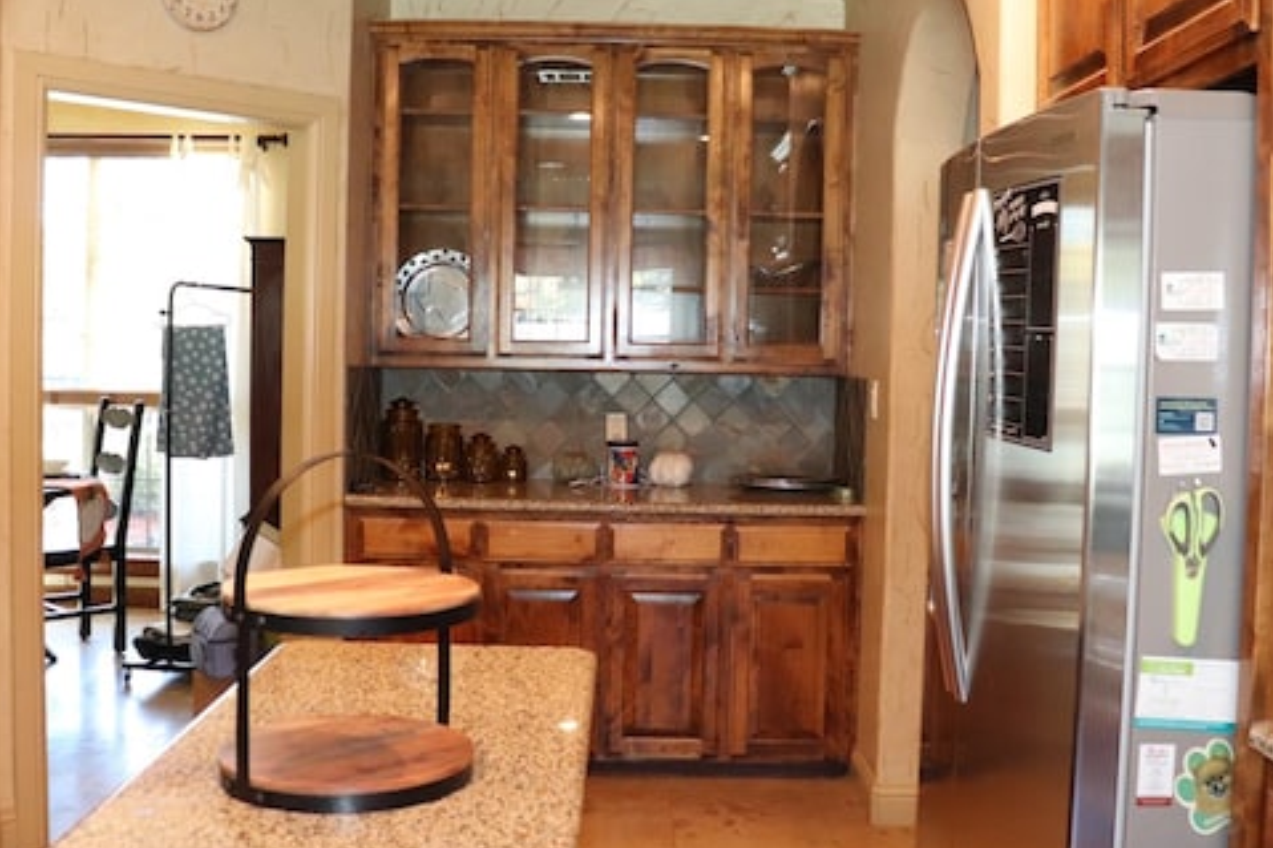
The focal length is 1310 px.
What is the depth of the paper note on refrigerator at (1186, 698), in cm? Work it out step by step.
Edges: (1134, 694), (1238, 694)
Real size: about 13.9 cm
Size in pixels = 1238 - 1134 = 104 px
Depth = focal length * real size / size in pixels = 1310 * 13.9 / 104 = 175.1 cm
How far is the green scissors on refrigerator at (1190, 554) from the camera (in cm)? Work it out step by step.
Edges: (1191, 488), (1191, 646)
Real size: about 21.0 cm
Size in pixels = 646 - 488 = 158 px
Depth = focal length * real size / size in pixels = 1310 * 21.0 / 158 = 174.1 cm
